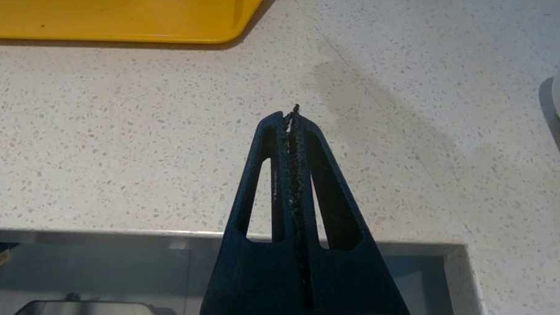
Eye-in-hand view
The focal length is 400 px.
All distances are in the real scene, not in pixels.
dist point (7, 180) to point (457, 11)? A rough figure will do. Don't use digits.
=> four hundred forty-three millimetres
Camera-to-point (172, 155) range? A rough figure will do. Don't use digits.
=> three hundred seven millimetres
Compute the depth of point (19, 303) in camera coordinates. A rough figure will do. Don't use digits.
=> nine hundred ninety-eight millimetres
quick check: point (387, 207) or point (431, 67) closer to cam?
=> point (387, 207)
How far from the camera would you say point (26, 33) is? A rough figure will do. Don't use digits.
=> three hundred forty-one millimetres
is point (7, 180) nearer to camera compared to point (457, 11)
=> yes
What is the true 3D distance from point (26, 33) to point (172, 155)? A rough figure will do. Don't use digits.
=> one hundred ninety-one millimetres
